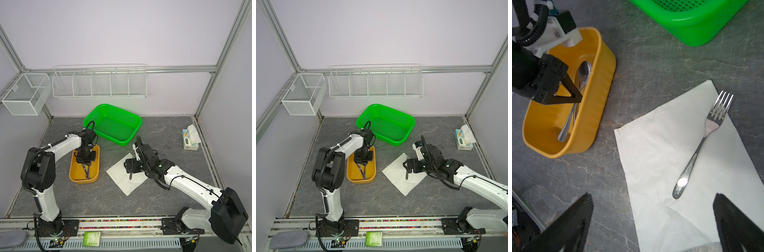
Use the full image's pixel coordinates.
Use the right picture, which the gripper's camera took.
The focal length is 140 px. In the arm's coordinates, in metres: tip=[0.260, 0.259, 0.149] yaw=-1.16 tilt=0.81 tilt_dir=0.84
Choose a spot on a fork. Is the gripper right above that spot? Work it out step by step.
Fork: pixel (700, 148)
Going straight down, the gripper lands at: (685, 178)
Error right in the image: about 0.023 m
Error up in the image: about 0.041 m
Image right, in the arm's axes = (cos(yaw), sin(yaw)) = (cos(-1.16), sin(-1.16)) = (0.399, -0.917)
Image up, in the arm's axes = (-sin(yaw), cos(yaw)) = (0.917, 0.399)
Move = error right * image right + error up * image up = 0.023 * (0.399, -0.917) + 0.041 * (0.917, 0.399) = (0.047, -0.005) m
New position = tip + move = (0.260, 0.259) + (0.047, -0.005) = (0.307, 0.254) m
Distance to move = sqrt(0.047^2 + (-0.005)^2) = 0.047 m
Lined up (within 0.02 m)? 0.047 >= 0.02, so no
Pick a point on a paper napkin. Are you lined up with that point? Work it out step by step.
Paper napkin: pixel (656, 153)
Going straight down, the gripper lands at: (685, 178)
Error right in the image: about -0.047 m
Error up in the image: about 0.037 m
Image right, in the arm's axes = (cos(yaw), sin(yaw)) = (cos(-1.16), sin(-1.16)) = (0.399, -0.917)
Image up, in the arm's axes = (-sin(yaw), cos(yaw)) = (0.917, 0.399)
Move = error right * image right + error up * image up = -0.047 * (0.399, -0.917) + 0.037 * (0.917, 0.399) = (0.015, 0.058) m
New position = tip + move = (0.260, 0.259) + (0.015, 0.058) = (0.275, 0.317) m
Distance to move = sqrt(0.015^2 + 0.058^2) = 0.060 m
Lined up (within 0.02 m)? 0.060 >= 0.02, so no
